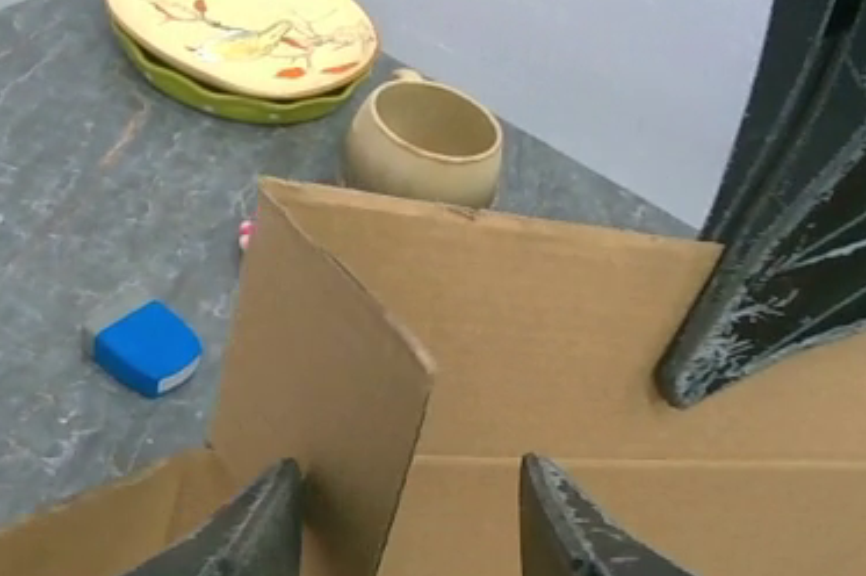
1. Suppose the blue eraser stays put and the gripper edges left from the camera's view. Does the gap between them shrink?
Yes.
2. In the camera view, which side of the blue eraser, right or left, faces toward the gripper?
Right.
